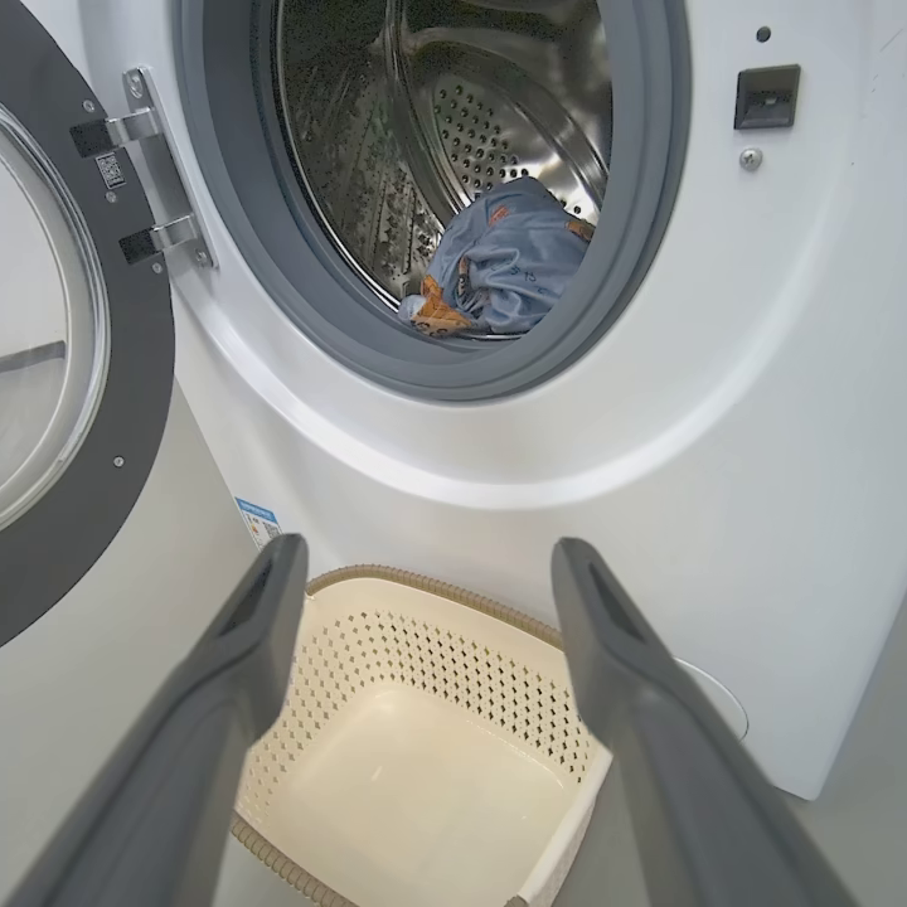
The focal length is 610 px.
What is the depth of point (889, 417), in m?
0.244
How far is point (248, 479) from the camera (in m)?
0.608
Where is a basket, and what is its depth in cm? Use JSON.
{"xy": [425, 770], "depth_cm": 50.3}
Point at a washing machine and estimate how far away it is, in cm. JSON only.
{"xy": [22, 247], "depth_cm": 40.3}
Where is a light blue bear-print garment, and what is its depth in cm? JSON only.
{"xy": [514, 243], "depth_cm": 44.4}
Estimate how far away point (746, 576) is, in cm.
32.8
